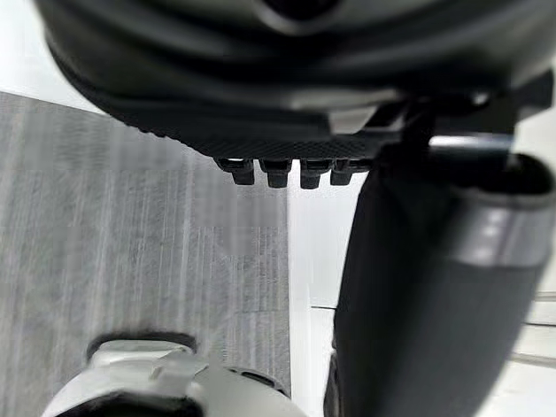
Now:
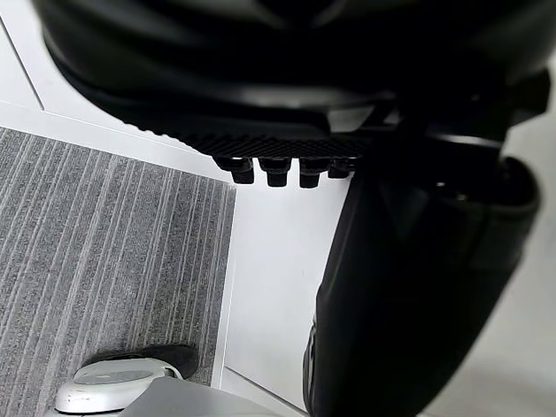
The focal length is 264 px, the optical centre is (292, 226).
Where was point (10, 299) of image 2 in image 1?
[137, 270]
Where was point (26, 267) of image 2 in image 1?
[143, 242]
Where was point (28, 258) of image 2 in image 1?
[143, 234]
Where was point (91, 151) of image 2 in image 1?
hidden
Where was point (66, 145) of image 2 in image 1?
hidden
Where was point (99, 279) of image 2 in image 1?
[200, 246]
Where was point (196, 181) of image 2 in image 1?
hidden
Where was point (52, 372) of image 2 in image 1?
[183, 321]
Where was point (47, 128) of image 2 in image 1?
hidden
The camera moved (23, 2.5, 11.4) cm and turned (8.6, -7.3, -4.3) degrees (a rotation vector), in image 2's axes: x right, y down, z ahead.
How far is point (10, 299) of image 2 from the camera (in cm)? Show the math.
Match in image 1: (137, 270)
Lens distortion: too large to triangulate
Depth ≈ 44.6 cm
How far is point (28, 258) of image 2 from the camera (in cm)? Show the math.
Match in image 1: (143, 234)
Lens distortion: small
Corrected for the turn = (143, 234) rotated by (-8.6, 7.3, 4.3) degrees = (181, 263)
Parallax in x = 181 - 28 = 153 px
Pixels from centre = 181 - 292 = -111 px
Depth = (focal length · move right - pixels from centre · move ahead) / parallax = (264 · 23 - (-111) · 11.4) / 153 = (6072 - (-1265.4)) / 153 = 7337.4 / 153 = 48.0 cm
